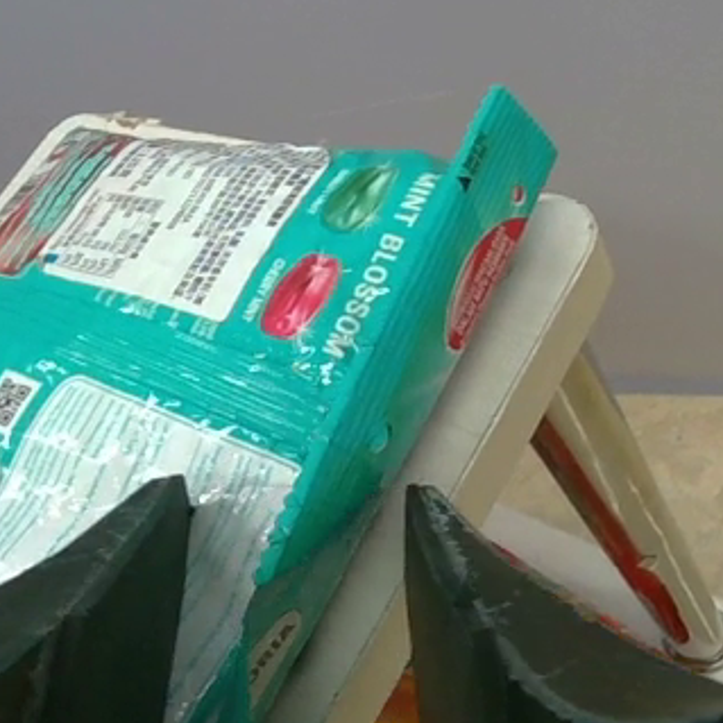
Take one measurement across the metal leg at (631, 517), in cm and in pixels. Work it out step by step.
True size ≈ 2.3 cm
Edge pixels: (594, 537), (662, 501)
Size in the image = sqrt((662 - 594)^2 + (537 - 501)^2) = 77 px
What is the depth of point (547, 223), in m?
0.173
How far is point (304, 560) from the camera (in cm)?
13.5
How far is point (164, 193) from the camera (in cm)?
18.8
